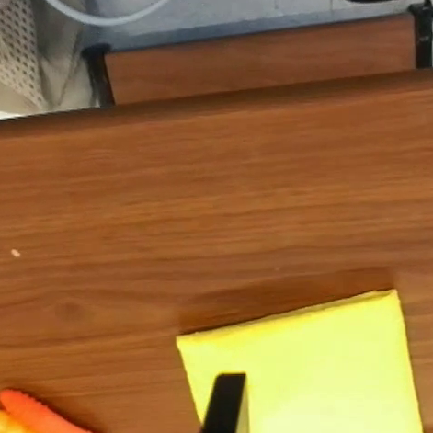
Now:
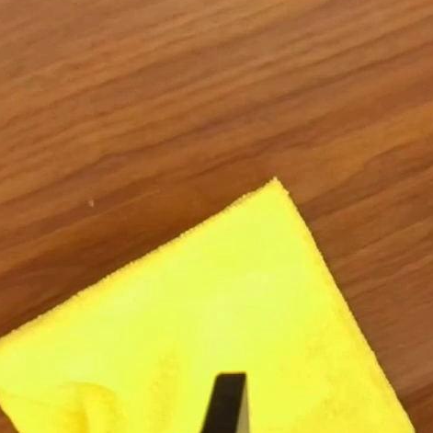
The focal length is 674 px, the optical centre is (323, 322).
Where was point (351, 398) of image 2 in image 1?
[395, 427]
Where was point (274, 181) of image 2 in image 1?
[392, 290]
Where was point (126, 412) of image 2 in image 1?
[258, 393]
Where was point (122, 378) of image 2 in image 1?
[263, 375]
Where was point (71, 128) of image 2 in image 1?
[280, 225]
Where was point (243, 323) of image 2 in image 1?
[345, 366]
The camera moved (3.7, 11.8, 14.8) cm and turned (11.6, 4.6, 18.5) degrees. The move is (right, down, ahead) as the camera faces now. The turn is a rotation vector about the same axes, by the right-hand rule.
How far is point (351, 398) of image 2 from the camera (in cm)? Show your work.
Same point in image 1: (395, 427)
Lens distortion: small
With the camera's turn undone = (395, 427) rotated by (-11.6, -4.6, -18.5) degrees = (397, 548)
Shift in y = 548 - 398 = 150 px
Pixels from centre = 548 - 322 = 226 px
Depth = (focal length * move down - pixels from centre * move ahead) / shift = (674 * 11.8 - 226 * 14.8) / 150 = (7953.2 - 3344.8) / 150 = 4608.4 / 150 = 30.7 cm
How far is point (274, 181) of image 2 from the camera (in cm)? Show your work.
Same point in image 1: (392, 290)
Lens distortion: small
With the camera's turn undone = (392, 290) rotated by (-11.6, -4.6, -18.5) degrees = (347, 413)
Shift in y = 413 - 181 = 232 px
Pixels from centre = 413 - 322 = 91 px
Depth = (focal length * move down - pixels from centre * move ahead) / shift = (674 * 11.8 - 91 * 14.8) / 232 = (7953.2 - 1346.8) / 232 = 6606.4 / 232 = 28.5 cm
